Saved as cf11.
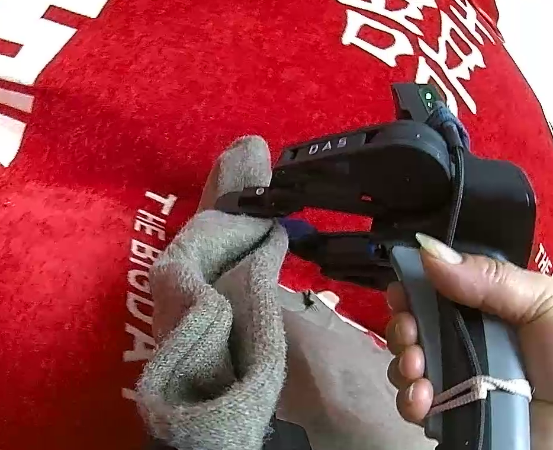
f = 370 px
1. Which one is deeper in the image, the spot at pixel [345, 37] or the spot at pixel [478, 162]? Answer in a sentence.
The spot at pixel [345, 37] lies farther out.
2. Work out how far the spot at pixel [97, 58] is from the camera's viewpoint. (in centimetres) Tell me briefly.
Estimated at 32.3 cm.
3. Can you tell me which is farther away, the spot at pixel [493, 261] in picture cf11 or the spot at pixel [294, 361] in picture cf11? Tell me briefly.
The spot at pixel [294, 361] in picture cf11, I'd say.
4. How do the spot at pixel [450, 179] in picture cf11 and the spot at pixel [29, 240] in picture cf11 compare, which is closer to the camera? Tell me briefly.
Looks like the spot at pixel [450, 179] in picture cf11.
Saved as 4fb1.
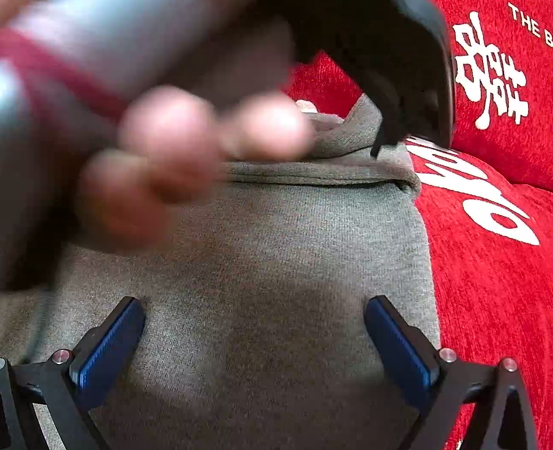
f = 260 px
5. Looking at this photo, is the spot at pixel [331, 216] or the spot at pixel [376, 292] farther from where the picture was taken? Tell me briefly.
Farther: the spot at pixel [331, 216]
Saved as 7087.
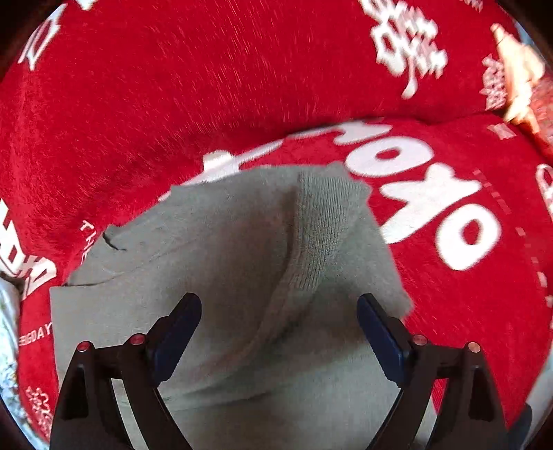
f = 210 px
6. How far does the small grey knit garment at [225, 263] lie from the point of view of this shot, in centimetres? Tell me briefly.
About 17.8 cm from the camera.
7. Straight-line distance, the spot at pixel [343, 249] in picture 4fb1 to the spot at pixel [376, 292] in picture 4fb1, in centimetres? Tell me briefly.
Roughly 3.0 cm in a straight line.
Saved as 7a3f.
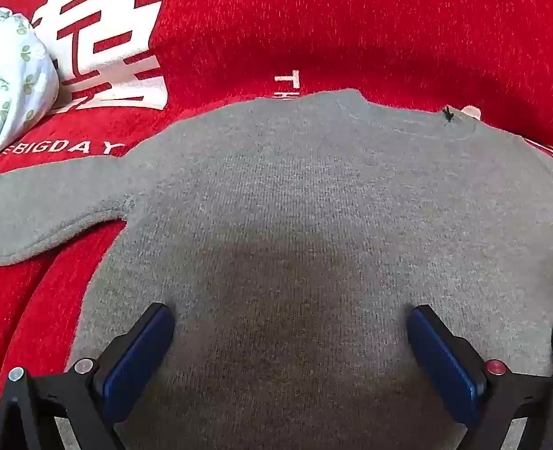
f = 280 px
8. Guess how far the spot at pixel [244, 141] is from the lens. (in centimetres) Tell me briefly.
Maybe 20.4 cm.
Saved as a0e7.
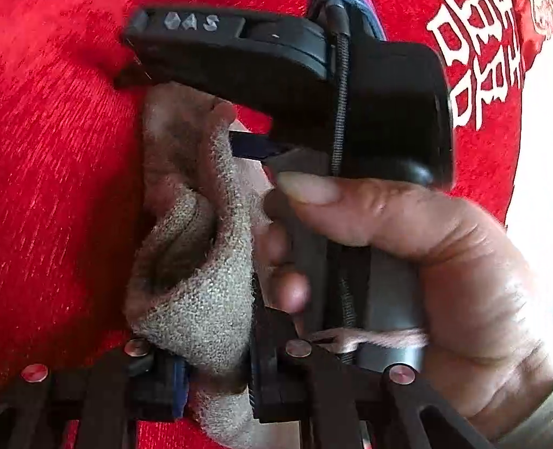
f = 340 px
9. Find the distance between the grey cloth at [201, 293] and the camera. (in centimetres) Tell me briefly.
Maybe 7.9 cm.
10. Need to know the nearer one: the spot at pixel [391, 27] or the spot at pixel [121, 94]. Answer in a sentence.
The spot at pixel [121, 94] is closest.
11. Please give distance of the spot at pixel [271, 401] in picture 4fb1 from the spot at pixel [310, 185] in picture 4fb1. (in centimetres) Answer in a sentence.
I'd say 13.9 cm.
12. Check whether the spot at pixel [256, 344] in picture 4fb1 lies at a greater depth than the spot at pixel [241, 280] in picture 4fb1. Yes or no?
no
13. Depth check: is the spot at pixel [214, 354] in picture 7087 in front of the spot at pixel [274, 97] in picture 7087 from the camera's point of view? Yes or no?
yes
